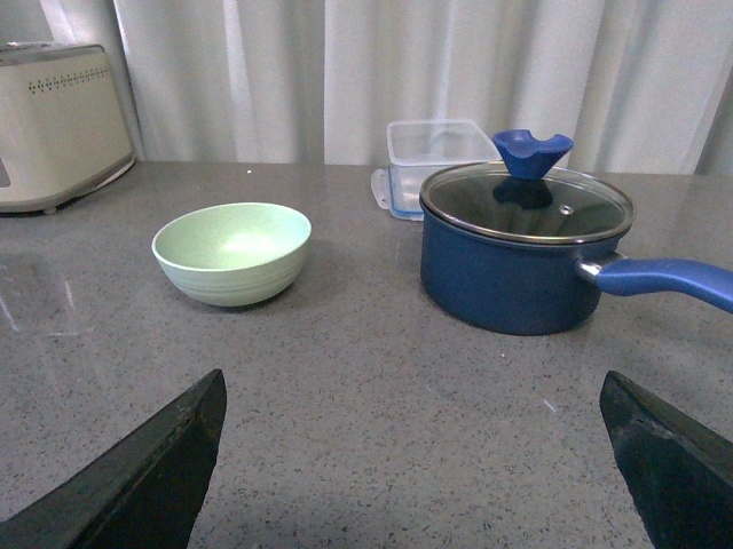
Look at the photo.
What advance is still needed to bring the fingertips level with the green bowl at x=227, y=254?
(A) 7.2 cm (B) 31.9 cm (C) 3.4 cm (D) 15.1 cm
B
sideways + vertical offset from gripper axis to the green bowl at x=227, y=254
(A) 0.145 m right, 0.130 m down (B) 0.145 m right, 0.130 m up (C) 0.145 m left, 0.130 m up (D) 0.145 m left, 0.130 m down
D
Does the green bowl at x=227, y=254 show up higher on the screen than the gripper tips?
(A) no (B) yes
B
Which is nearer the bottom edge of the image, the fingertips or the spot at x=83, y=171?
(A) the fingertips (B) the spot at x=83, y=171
A
